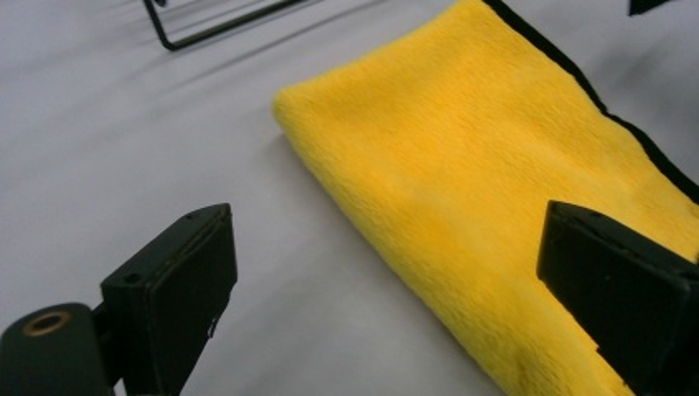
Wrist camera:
Does the spot at pixel <50, 253> lie farther from the camera than the spot at pixel <25, 30>?
no
Can you tell how far the spot at pixel <228, 327> is from the camera, in centimeters? A rough figure will do. Say it as you would aloud.
fourteen centimetres
Give me the depth of the spot at pixel <286, 109>. (in centimeters) A rough figure will do. Say it as you would aloud.
sixteen centimetres
Tell me the distance from the camera to the spot at pixel <226, 377>. (in centimeters) A rough figure will do. Say it as you would aloud.
thirteen centimetres
I'm checking: the spot at pixel <333, 122> further than 10 centimetres from the camera?
yes
Say the depth of the spot at pixel <2, 286>. (in centimeters) A rough figure will do. Say it as you would aloud.
fourteen centimetres
